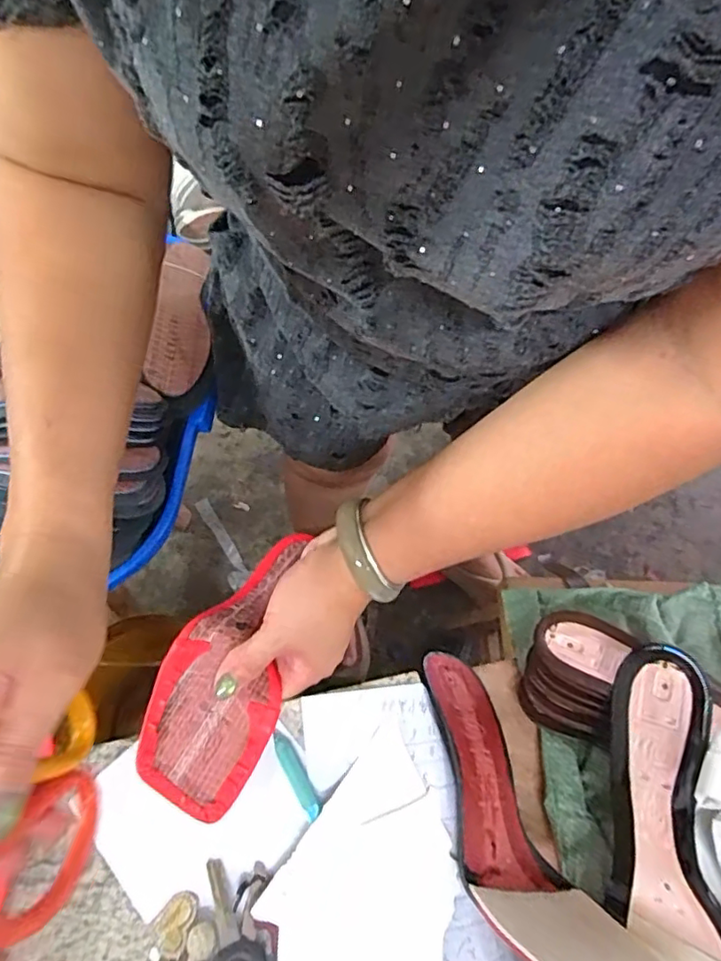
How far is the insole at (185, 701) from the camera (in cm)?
43.0
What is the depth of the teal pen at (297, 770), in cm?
37.4
